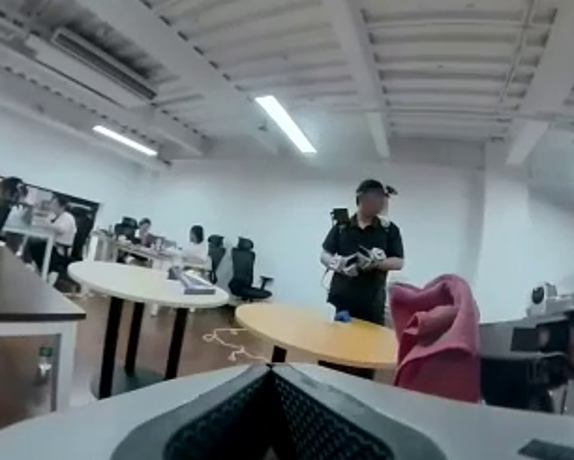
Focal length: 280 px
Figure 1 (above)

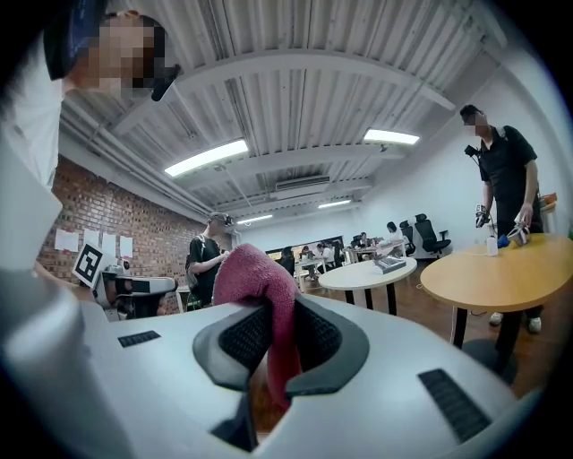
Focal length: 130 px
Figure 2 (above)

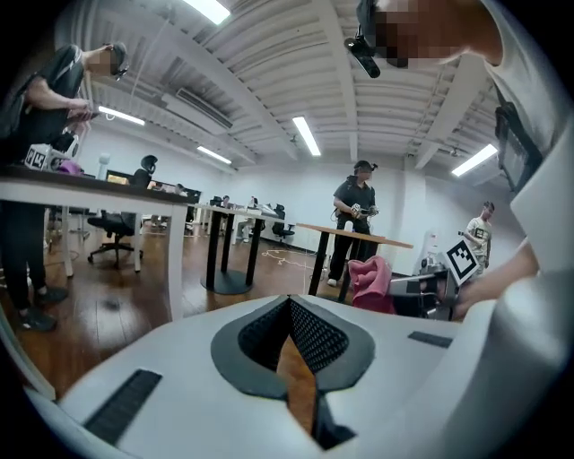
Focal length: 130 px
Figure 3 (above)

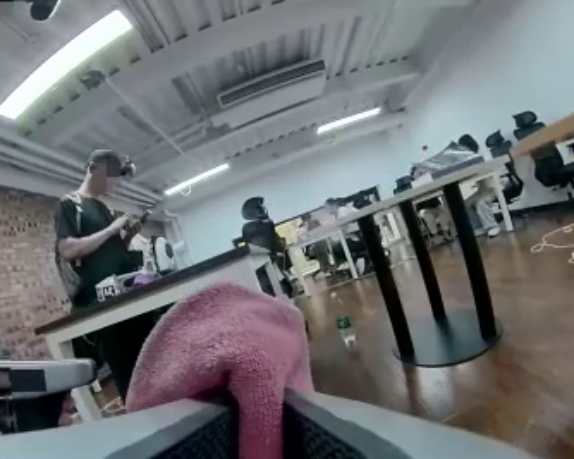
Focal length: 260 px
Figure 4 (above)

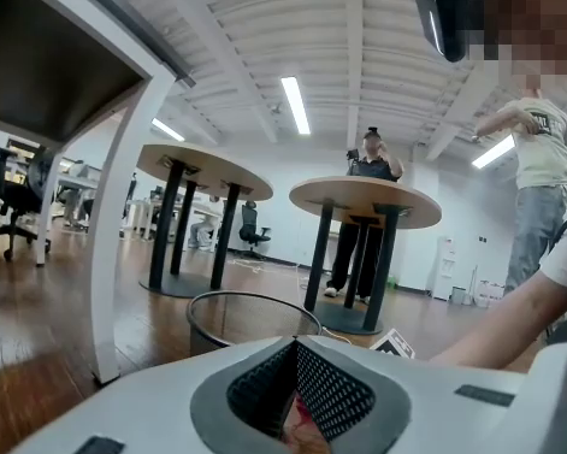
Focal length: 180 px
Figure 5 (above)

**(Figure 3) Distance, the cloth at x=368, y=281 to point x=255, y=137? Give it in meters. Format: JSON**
{"estimate_m": 4.45}

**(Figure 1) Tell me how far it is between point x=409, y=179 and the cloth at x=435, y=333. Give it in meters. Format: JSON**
{"estimate_m": 3.90}

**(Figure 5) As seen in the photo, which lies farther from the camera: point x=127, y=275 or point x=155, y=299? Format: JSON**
{"estimate": "point x=127, y=275"}

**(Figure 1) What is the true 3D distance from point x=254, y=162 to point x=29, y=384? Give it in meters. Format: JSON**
{"estimate_m": 4.28}

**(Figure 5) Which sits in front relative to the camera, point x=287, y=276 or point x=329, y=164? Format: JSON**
{"estimate": "point x=287, y=276"}

